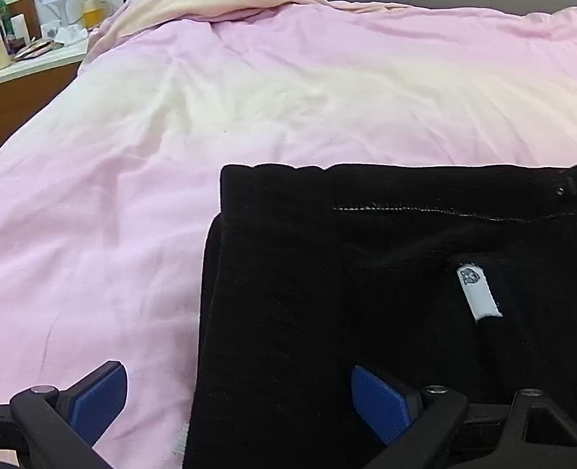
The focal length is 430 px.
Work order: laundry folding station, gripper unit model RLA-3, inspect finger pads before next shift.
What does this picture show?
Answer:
A folded dark garment lies on a pastel bedcover, with a robot gripper's fingers at the bottom of the view and some small items on a surface in the top left corner.
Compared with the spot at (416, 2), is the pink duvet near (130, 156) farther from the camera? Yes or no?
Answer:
no
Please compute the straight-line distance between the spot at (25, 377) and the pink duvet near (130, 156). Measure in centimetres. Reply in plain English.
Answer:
~19.4 cm
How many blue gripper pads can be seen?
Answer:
There are two blue gripper pads.
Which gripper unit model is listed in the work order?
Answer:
Model RLA-3
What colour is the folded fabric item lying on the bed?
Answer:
It is black.
